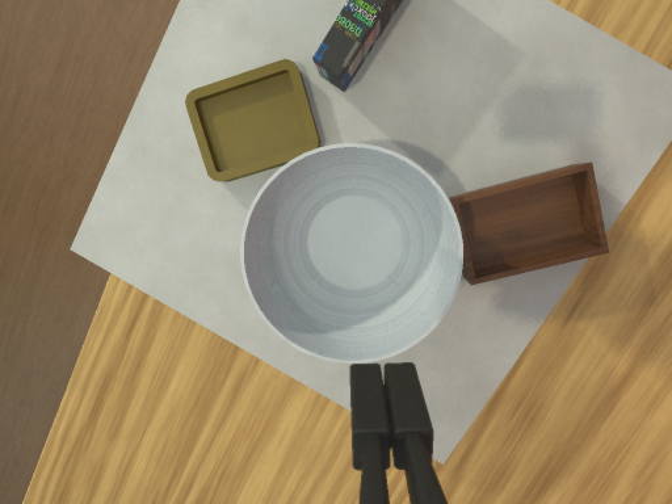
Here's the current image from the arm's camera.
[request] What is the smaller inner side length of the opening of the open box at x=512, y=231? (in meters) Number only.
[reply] 0.054
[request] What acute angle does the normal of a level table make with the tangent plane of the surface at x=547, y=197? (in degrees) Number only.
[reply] 90
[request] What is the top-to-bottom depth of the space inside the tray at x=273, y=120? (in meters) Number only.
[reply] 0.008
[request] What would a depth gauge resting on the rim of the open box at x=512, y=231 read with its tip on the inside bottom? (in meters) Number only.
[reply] 0.021
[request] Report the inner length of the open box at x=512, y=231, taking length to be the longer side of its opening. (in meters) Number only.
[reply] 0.086
